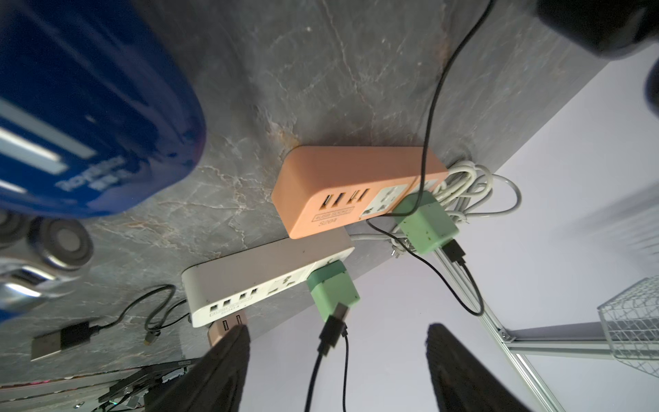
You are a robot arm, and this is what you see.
Q: Give the depth of the point at (588, 317) relative to the camera. Answer in millimetres. Answer in JSON.
A: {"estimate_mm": 509}
Q: Please compute the straight-line distance between the point at (511, 389) and the point at (245, 140). Answer in millimetres. Answer in JSON.
A: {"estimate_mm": 983}
Q: Order the point at (245, 140) and the point at (453, 248) by distance to the camera: which is closest? Answer in JSON.
A: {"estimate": "point at (245, 140)"}
Q: In terms of distance from the camera, by what margin does the point at (511, 389) exceed the point at (558, 286)? Answer in millimetres. Answer in JSON.
A: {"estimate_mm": 147}
Q: How far off is the point at (232, 248) from whoever took this picture? Answer in millimetres. Answer in JSON.
A: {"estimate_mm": 184}
Q: Where along the depth axis is the point at (602, 145), counting from the camera? Answer in millimetres. Answer in JSON.
A: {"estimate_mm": 370}
Q: Please estimate how far the point at (453, 248) lies from the point at (232, 248). Answer in millimetres. Answer in JSON.
A: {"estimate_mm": 186}
